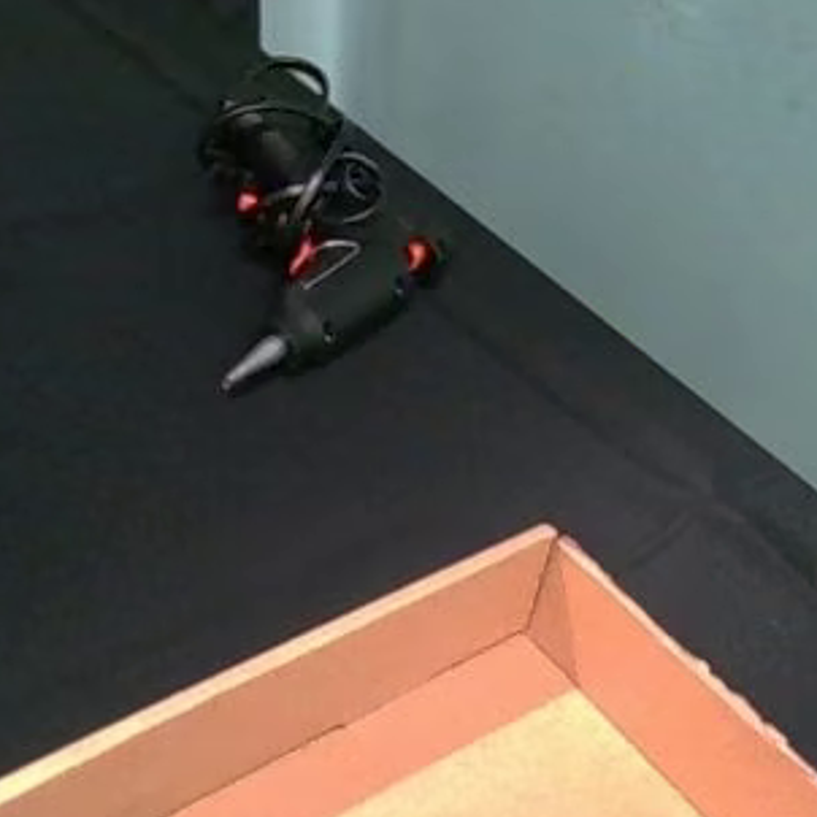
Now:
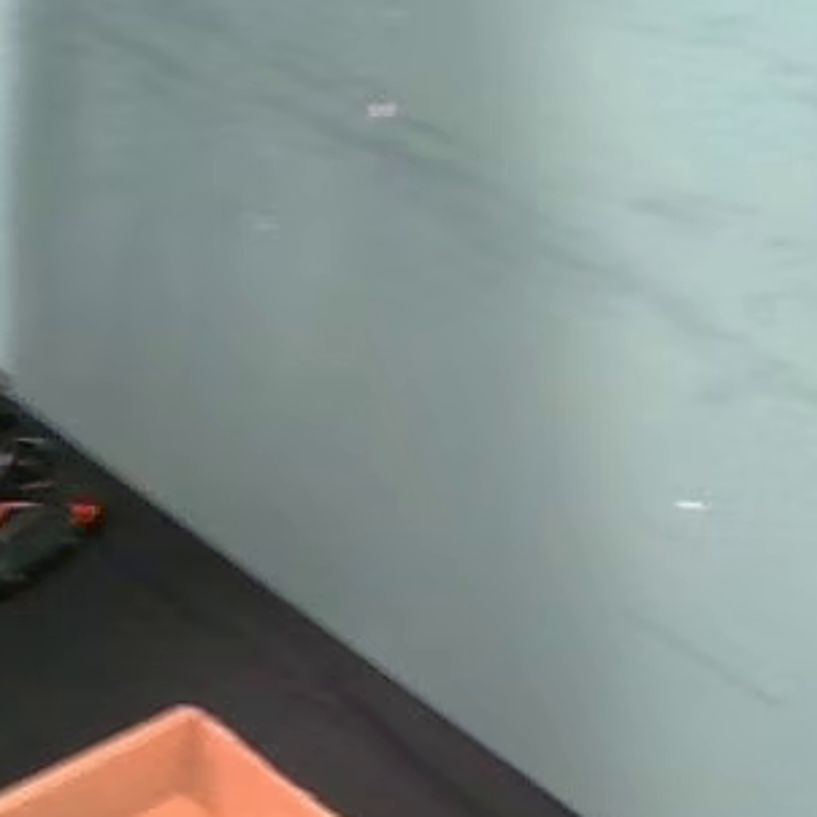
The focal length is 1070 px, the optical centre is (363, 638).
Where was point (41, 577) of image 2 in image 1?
[361, 339]
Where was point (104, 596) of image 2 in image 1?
[437, 365]
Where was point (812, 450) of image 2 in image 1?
out of view
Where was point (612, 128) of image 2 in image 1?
out of view
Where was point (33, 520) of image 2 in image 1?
[354, 263]
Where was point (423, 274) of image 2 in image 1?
out of view
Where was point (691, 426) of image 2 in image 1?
out of view
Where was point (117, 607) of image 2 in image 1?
[453, 380]
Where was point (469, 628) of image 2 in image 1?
out of view
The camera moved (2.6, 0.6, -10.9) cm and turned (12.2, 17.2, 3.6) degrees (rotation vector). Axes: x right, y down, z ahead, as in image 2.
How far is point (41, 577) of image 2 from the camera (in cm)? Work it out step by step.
Match in image 1: (361, 339)
Lens distortion: small
Corrected for the turn = (361, 339) rotated by (-12.2, -17.2, -3.6) degrees = (22, 578)
Parallax in x = 22 − 41 = -19 px
Pixels from centre = 22 − 363 = -341 px
Depth = (focal length × move right − pixels from centre × move ahead) / parallax = (1070 × 2.6 − (-341) × (-10.9)) / (-19) = (2782 − 3716.9) / (-19) = -934.9 / (-19) = 49.2 cm
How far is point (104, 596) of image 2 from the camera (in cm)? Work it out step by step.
Match in image 1: (437, 365)
Lens distortion: small
Corrected for the turn = (437, 365) rotated by (-12.2, -17.2, -3.6) degrees = (103, 602)
Parallax in y = 602 − 596 = 6 px, too small to triangulate
Depth ≈ 50.6 cm
